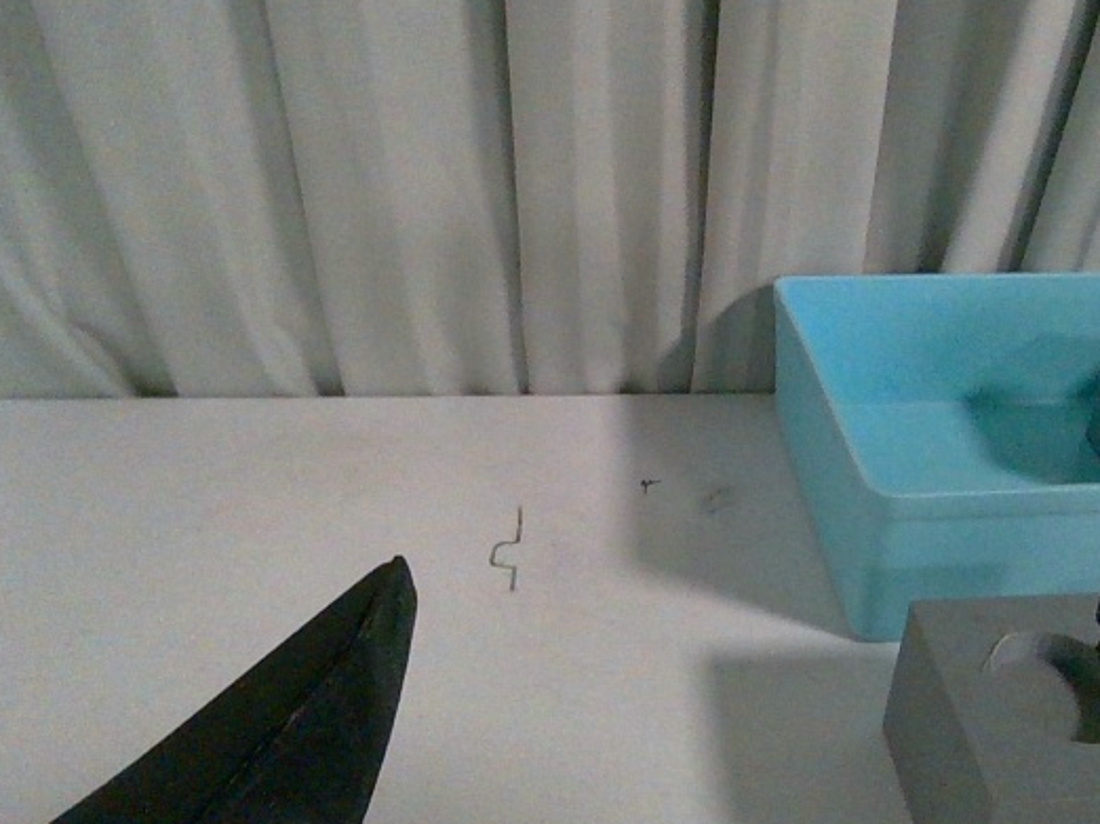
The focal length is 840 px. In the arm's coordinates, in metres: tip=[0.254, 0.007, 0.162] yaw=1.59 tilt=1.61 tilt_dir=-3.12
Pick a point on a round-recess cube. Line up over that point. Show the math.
Round-recess cube: at (1002, 732)
Spot straight below the gripper: below the picture
Error right in the picture ≈ 0.114 m
Error up in the picture ≈ 0.122 m
Picture right, in the arm's axes = (cos(yaw), sin(yaw)) = (cos(1.59), sin(1.59)) = (-0.019, 1.000)
Picture up, in the arm's axes = (-sin(yaw), cos(yaw)) = (-1.000, -0.019)
Move = error right × picture right + error up × picture up = 0.114 × (-0.019, 1.000) + 0.122 × (-1.000, -0.019) = (-0.124, 0.112) m
New position = tip + move = (0.254, 0.007) + (-0.124, 0.112) = (0.130, 0.119) m
Distance to move = √((-0.124)² + 0.112²) = 0.167 m
Lined up before the move (within 0.02 m)? 0.167 ≥ 0.02, so no
